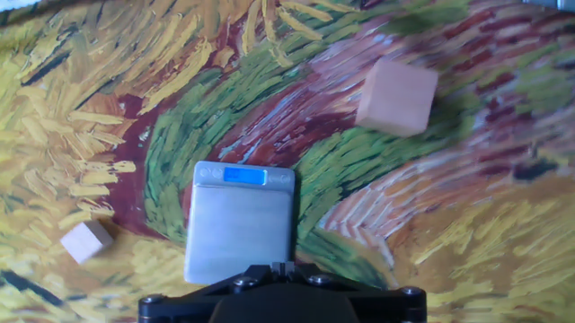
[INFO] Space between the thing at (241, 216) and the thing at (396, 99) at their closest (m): 0.08
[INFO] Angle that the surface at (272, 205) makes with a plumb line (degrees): 89
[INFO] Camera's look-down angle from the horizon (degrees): 87
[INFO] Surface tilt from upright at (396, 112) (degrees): 87
